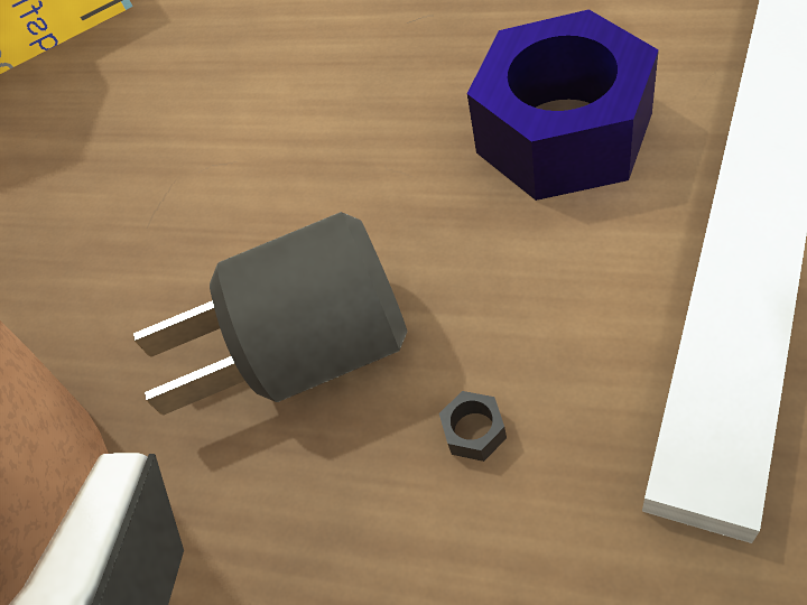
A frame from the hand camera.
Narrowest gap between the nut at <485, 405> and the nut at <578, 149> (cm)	4.6 centimeters
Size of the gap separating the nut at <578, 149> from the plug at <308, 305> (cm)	3.3 centimeters
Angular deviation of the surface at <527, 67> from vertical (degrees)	0 degrees
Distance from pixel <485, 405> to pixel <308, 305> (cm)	3.3 centimeters
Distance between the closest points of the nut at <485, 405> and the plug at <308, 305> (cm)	1.3 centimeters
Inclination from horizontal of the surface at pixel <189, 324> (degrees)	89 degrees
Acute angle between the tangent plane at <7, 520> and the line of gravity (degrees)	3 degrees
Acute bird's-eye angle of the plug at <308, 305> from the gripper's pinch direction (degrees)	20 degrees
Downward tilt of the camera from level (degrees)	56 degrees
